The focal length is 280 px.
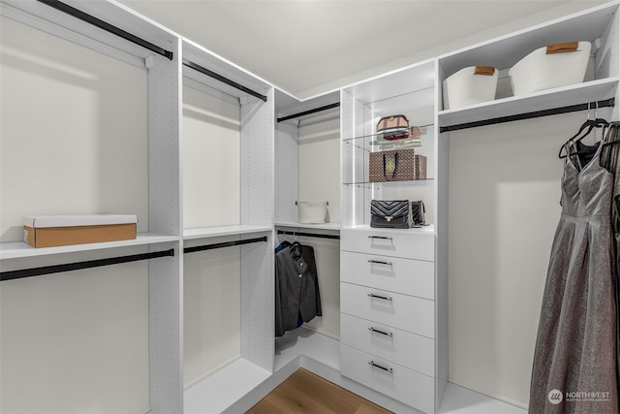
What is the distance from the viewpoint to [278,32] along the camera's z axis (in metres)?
1.89

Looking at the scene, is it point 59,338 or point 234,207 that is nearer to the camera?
point 59,338

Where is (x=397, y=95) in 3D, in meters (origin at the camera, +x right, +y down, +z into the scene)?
(0.64, -0.81, 2.05)

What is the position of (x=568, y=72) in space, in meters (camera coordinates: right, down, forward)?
(1.19, -0.62, 1.29)

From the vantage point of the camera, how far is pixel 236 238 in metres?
2.19

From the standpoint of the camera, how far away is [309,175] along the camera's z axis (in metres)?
2.65

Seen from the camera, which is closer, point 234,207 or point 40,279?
point 40,279

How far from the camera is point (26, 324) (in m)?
1.25

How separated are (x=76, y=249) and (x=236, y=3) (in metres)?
1.52

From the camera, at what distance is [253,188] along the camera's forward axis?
2.15 metres

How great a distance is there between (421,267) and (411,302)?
233 mm

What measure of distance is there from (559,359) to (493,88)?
1.34 meters

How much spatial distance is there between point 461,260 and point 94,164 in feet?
7.52

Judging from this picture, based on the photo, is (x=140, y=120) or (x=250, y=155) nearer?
(x=140, y=120)

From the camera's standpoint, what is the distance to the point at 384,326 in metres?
1.80

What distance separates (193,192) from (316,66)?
1.43 meters

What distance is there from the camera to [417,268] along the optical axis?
1662 mm

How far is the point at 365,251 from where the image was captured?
1.87 meters

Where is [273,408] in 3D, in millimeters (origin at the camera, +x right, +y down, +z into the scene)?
(-240, 1333, 1854)

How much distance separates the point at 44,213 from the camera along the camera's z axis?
4.25 feet

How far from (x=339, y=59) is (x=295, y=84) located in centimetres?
55
